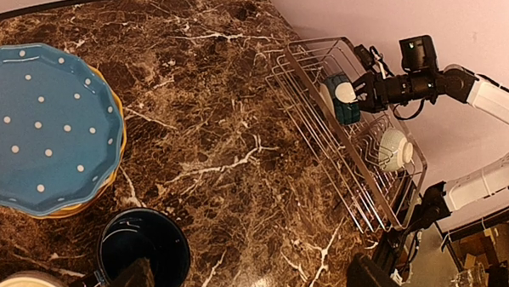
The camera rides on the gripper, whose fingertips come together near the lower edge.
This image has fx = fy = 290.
Q: Where is the blue dotted plate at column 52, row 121 left-right relative to the gripper fingers, and how far?
A: left: 0.205m
Q: With 0.43m more along my pointing direction, would I still be short of the blue dotted plate?
A: no
